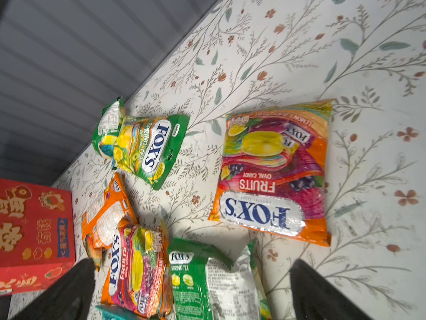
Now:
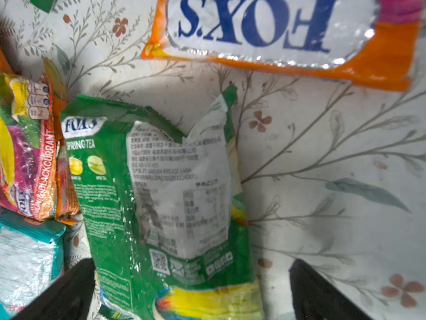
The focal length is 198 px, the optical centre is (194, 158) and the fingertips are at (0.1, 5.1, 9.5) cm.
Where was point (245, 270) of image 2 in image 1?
out of view
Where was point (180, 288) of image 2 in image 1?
out of view
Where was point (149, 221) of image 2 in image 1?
[217, 314]
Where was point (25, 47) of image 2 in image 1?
[143, 205]
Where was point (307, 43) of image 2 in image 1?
[279, 224]
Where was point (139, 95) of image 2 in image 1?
[206, 236]
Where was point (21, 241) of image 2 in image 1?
out of view
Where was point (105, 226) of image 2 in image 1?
[191, 319]
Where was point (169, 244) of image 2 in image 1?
out of view
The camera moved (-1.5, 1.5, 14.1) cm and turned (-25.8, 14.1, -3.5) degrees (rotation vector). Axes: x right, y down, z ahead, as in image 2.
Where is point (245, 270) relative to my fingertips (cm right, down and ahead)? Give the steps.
Same point in image 1: out of view, so can't triangulate
Estimated depth ≈ 10.4 cm
Right of the camera ≈ 2.7 cm
Down from the camera ≈ 5.5 cm
From the fingertips = (right, down, depth) − fingertips = (2.7, 5.5, 10.4) − (0.1, 5.1, 9.5) = (2.6, 0.4, 0.9) cm
Would the fingertips close on that exact spot? maybe
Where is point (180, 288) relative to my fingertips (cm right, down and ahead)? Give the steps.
Same point in image 1: out of view, so can't triangulate
Estimated depth ≈ 10.0 cm
Right of the camera ≈ -0.7 cm
Down from the camera ≈ 6.2 cm
From the fingertips = (right, down, depth) − fingertips = (-0.7, 6.2, 10.0) − (0.1, 5.1, 9.5) = (-0.8, 1.1, 0.5) cm
Would the fingertips close on that exact spot? maybe
